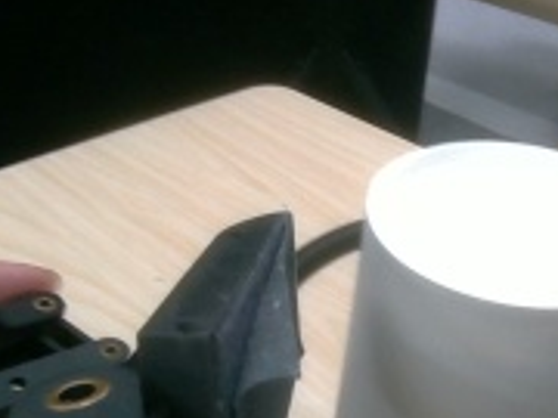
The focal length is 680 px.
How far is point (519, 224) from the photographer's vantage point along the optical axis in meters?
0.128

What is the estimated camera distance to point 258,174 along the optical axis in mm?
412

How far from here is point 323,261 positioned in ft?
0.478

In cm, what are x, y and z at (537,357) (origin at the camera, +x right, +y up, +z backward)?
(4.4, -2.6, -10.9)

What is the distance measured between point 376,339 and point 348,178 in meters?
0.277

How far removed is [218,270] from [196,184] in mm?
325

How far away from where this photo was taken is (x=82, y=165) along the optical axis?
0.431 metres

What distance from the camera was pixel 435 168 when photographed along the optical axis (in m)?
0.145

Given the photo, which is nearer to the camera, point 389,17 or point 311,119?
point 311,119

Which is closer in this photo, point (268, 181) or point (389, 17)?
point (268, 181)

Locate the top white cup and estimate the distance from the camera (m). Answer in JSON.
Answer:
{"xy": [491, 339], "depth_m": 0.110}

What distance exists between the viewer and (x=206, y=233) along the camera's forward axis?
36.5 centimetres

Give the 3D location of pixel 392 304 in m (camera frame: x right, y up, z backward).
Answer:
(0.021, -0.018, -0.122)

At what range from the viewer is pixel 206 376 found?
0.233ft

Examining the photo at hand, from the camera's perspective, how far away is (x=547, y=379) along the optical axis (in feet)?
0.363

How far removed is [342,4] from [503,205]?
1.186m

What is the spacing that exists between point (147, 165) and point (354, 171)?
12.4cm
